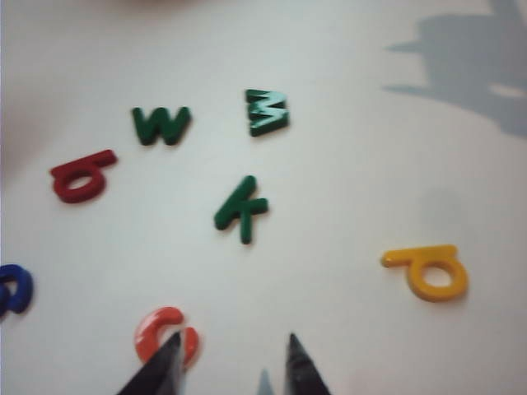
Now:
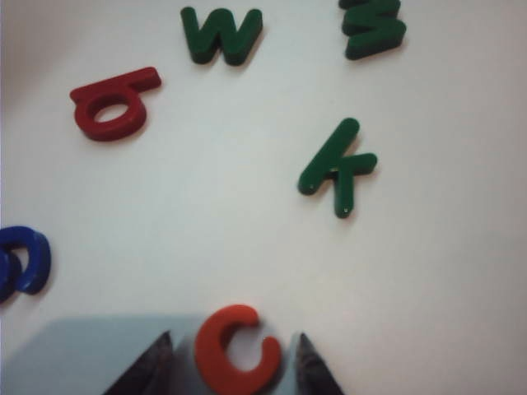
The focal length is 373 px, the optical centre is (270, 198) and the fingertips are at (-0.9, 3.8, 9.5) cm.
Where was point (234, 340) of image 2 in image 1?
[162, 330]
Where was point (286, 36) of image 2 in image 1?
[208, 123]
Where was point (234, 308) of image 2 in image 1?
[164, 309]
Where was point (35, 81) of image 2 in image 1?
[24, 164]
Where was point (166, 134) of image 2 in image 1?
[120, 195]
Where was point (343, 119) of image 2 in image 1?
[245, 176]
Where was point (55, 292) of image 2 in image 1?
[36, 310]
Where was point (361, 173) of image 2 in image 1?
[257, 212]
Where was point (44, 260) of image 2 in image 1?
[28, 289]
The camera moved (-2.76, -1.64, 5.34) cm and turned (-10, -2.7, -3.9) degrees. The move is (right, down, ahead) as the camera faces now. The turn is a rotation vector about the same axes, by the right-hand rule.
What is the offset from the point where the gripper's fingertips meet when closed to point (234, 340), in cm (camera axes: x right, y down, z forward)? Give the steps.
In image 1: (162, 330)
Lens distortion: small
Corrected for the turn = (162, 330) rotated by (10, 2.7, 3.9) degrees = (179, 253)
Shift in y = 253 − 340 = -87 px
Pixels from centre = 253 − 198 = 55 px
Depth = (focal length × move down − pixels from centre × move ahead) / shift = (373 × (-1.64) − 55 × 5.34) / (-87) = (-611.72 − 293.7) / (-87) = -905.42 / (-87) = 10.4 cm
Right of the camera = (x − centre x) × depth / focal length = (234 − 270) × 10.4 / 373 = -1.0 cm
Down from the camera = (y − centre y) × depth / focal length = (340 − 198) × 10.4 / 373 = 4.0 cm
Offset = (right, down, depth) − fingertips = (-1.0, 4.0, 10.4) − (-0.9, 3.8, 9.5) = (-0.1, 0.2, 0.9) cm
Between the fingers? maybe
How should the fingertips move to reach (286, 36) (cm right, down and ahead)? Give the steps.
In image 1: (208, 123)
Lens distortion: small
Corrected for the turn = (208, 123) rotated by (10, 2.7, 3.9) degrees = (231, 49)
Shift in x = 231 − 286 = -55 px
Pixels from centre = 231 − 270 = -39 px
Depth = (focal length × move right − pixels from centre × move ahead) / shift = (373 × (-2.76) − (-39) × 5.34) / (-55) = (-1029.48 − (-208.26)) / (-55) = -821.22 / (-55) = 14.9 cm
Right of the camera = (x − centre x) × depth / focal length = (286 − 270) × 14.9 / 373 = 0.6 cm
Down from the camera = (y − centre y) × depth / focal length = (36 − 198) × 14.9 / 373 = -6.5 cm
Offset = (right, down, depth) − fingertips = (0.6, -6.5, 14.9) − (-0.9, 3.8, 9.5) = (1.5, -10.3, 5.4) cm
Between the fingers? no
